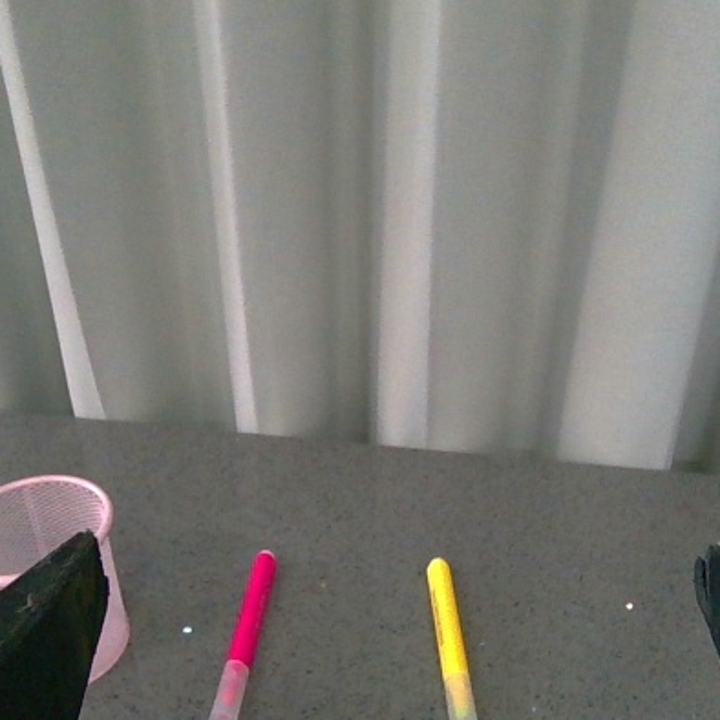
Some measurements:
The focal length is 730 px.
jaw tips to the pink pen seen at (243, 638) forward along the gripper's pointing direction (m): 0.241
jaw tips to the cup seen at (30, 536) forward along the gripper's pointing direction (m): 0.267
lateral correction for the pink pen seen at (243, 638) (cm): 6.3 left
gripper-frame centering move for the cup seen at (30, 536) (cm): 19.5 left / 23.0 down
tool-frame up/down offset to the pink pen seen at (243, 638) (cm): 29.0 down
